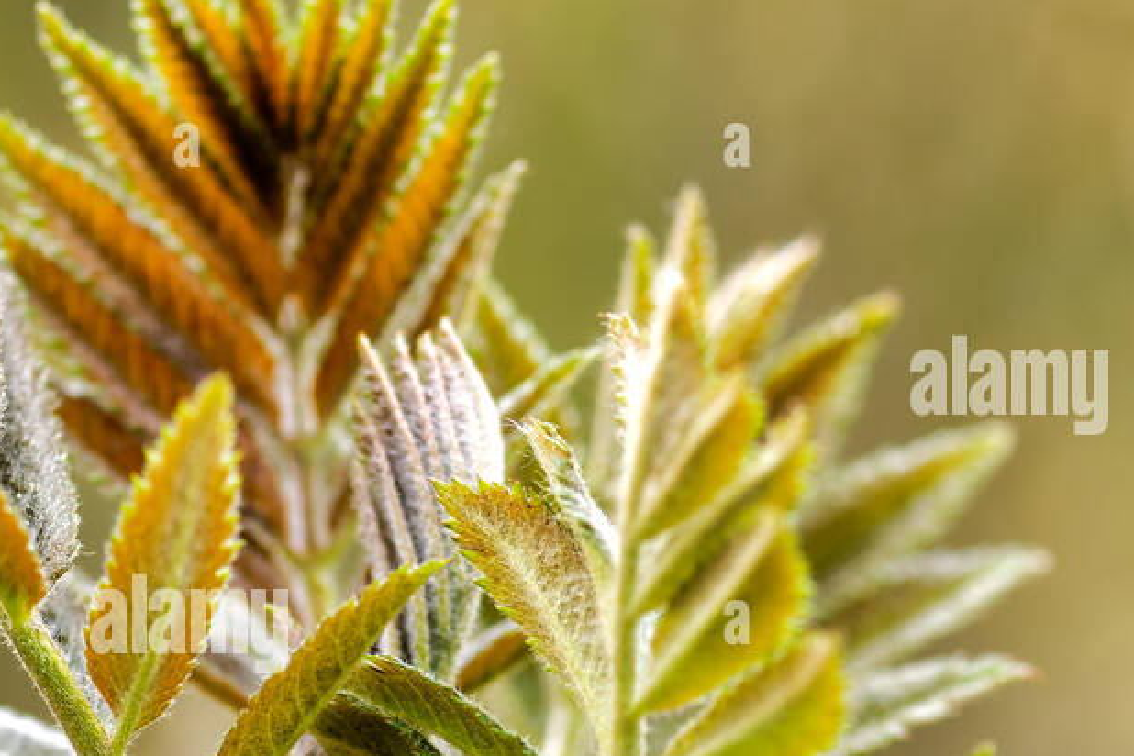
How long do you think the unfurling leaf bud at [406, 474] is? Tell me briefly. -> Around 1.9 cm long.
The unfurling leaf bud at [406, 474] — how wide is it in reality? Tell me briefly. -> Best guess: 0.9 cm.
For this image, determine the depth of the unfurling leaf bud at [406, 474]. Tell me briefly. -> Its depth is about 18.7 cm.
